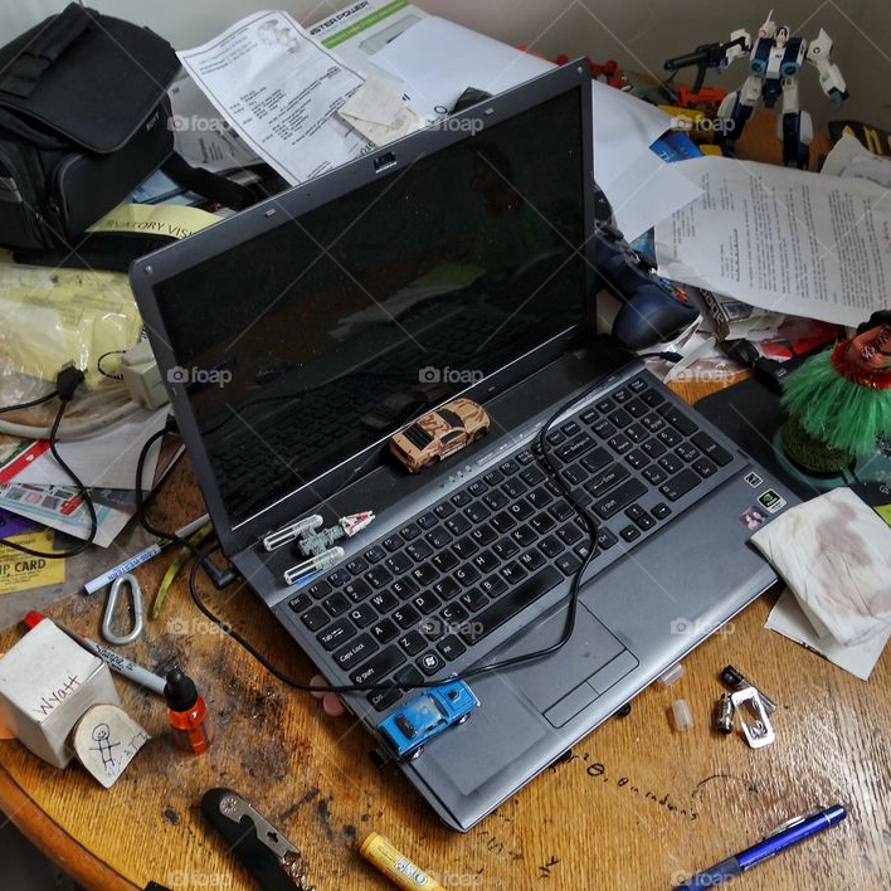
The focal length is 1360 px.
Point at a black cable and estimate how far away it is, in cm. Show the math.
Location: (467, 672)
Edge pixels: (267, 668), (595, 529)
Span in the image = √((595 − 267)² + (668 − 529)²) = 356 px
Physical span ≈ 24.3 cm
Distance from the camera = focal length × physical span ÷ span in the image = 1360 × 24.3 ÷ 356 = 92.8 cm
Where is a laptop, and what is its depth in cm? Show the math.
Location: (483, 515)
Edge pixels: (326, 175), (597, 722)
Span in the image = √((597 − 326)² + (722 − 175)²) = 610 px
Physical span ≈ 40.8 cm
Distance from the camera = focal length × physical span ÷ span in the image = 1360 × 40.8 ÷ 610 = 91.0 cm
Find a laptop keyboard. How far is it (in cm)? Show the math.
Location: (507, 537)
Edge pixels: (326, 651), (696, 420)
Span in the image = √((696 − 326)² + (651 − 420)²) = 436 px
Physical span ≈ 29.4 cm
Distance from the camera = focal length × physical span ÷ span in the image = 1360 × 29.4 ÷ 436 = 91.7 cm
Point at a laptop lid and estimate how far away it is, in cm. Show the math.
Location: (373, 300)
Edge pixels: (184, 436), (588, 145)
Span in the image = √((588 − 184)² + (436 − 145)²) = 498 px
Physical span ≈ 33.2 cm
Distance from the camera = focal length × physical span ÷ span in the image = 1360 × 33.2 ÷ 498 = 90.7 cm
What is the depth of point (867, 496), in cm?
97.3
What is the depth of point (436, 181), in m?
0.896
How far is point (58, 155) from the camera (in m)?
1.021
